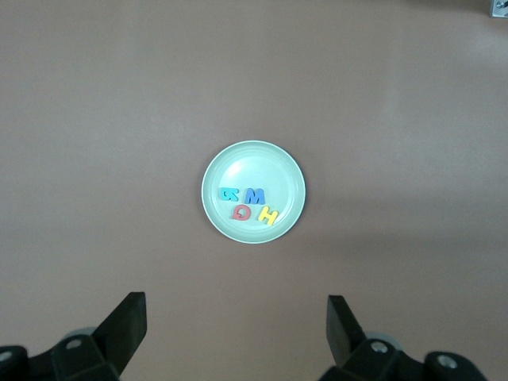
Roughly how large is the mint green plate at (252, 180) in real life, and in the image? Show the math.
Real size ≈ 20.0 cm
Opposite edges: (217, 228), (289, 155)
Size in the image = √((289 − 217)² + (228 − 155)²) = 103 px
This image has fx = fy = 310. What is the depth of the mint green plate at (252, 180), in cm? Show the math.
Depth = focal length × real size ÷ size in the image = 310 × 20.0 ÷ 103 = 60.2 cm
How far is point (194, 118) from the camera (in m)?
0.60
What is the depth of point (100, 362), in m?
0.10
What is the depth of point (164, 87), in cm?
59.9
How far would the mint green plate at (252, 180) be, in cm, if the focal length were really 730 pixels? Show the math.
Depth = focal length × real size ÷ size in the image = 730 × 20.0 ÷ 103 = 141.7 cm
